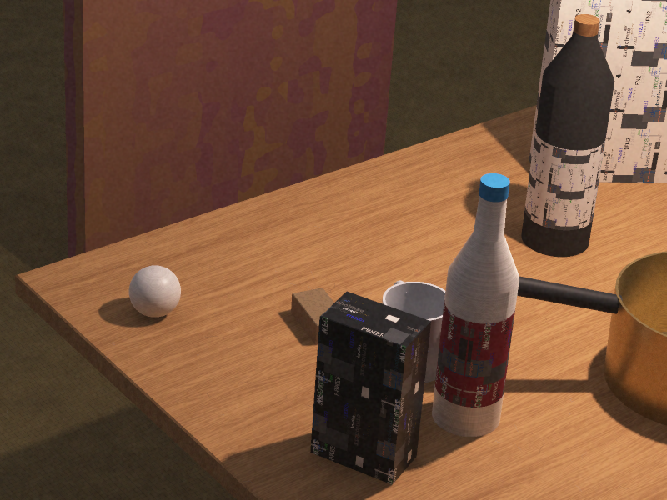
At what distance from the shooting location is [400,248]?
2324 mm

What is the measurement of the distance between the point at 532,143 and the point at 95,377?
0.97 metres

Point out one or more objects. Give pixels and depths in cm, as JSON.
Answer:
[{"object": "ball", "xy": [154, 291], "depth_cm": 211.9}]

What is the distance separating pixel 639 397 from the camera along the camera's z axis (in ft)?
6.71

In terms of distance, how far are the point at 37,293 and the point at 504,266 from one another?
60.4 centimetres

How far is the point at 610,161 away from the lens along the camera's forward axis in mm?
2486

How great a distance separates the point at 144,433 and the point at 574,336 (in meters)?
1.02

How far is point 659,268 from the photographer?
7.026ft

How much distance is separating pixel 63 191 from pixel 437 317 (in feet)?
5.49

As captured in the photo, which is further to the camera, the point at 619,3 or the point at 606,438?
the point at 619,3

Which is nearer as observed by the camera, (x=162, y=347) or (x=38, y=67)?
(x=162, y=347)

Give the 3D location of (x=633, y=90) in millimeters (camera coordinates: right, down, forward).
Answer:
(398, -212, 2431)

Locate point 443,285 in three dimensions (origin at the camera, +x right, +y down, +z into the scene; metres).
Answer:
(0.135, 0.044, 2.256)

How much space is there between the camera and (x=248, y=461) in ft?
6.36

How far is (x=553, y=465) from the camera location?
1.97 m

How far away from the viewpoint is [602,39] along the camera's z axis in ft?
7.83

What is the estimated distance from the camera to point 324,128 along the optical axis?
3453 millimetres

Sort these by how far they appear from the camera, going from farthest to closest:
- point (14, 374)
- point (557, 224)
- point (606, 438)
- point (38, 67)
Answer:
point (38, 67)
point (14, 374)
point (557, 224)
point (606, 438)
